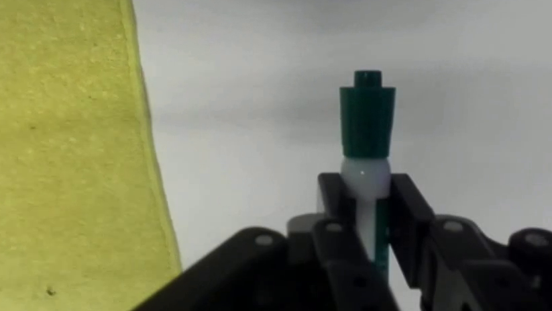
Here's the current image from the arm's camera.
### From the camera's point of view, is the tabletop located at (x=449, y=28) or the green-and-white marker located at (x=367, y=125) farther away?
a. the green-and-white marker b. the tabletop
b.

